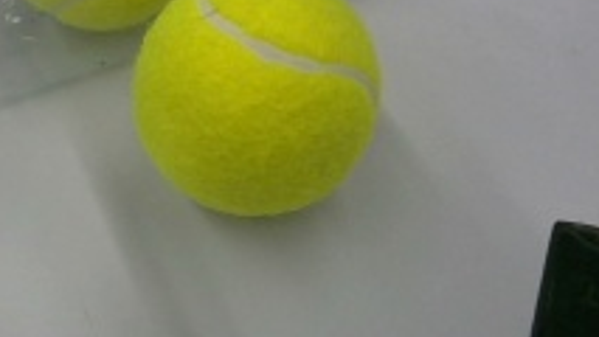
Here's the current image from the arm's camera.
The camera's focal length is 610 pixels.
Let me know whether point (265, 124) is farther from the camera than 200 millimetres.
no
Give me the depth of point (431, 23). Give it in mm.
235 millimetres
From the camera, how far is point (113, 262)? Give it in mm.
176 millimetres
